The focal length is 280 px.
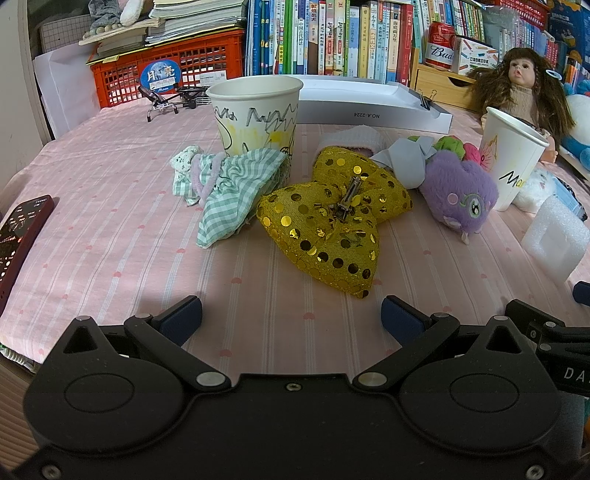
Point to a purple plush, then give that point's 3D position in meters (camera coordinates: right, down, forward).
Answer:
(460, 188), at (0.131, -0.034, 0.185)

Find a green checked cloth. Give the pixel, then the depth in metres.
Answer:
(236, 184), 0.169 metres

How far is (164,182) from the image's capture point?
0.250 metres

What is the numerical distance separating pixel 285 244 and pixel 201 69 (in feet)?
1.688

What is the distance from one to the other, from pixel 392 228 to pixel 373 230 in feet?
0.157

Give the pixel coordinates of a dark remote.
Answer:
[22, 236]

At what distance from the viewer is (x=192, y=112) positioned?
1.376ft

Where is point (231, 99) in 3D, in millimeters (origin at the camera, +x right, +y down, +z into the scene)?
(-43, -92, 171)

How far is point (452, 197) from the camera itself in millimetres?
186

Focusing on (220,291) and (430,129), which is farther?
(430,129)

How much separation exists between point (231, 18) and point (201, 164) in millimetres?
418

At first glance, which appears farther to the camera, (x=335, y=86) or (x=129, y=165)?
(x=335, y=86)

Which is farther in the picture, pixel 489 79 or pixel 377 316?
pixel 489 79

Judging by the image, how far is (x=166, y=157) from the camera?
292 mm

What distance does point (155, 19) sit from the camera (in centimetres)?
36.5

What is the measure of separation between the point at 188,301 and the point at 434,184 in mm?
188

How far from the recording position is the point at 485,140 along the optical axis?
213 millimetres

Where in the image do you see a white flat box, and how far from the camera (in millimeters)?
[372,107], 342 millimeters

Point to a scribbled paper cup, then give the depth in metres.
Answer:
[256, 110], 0.178 metres

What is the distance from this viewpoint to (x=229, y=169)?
0.585 feet

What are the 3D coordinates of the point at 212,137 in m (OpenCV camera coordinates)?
(-0.103, -0.121, 0.327)

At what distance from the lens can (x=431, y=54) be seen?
1.504 ft

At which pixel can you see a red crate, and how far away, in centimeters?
(166, 74), 48.6 centimeters
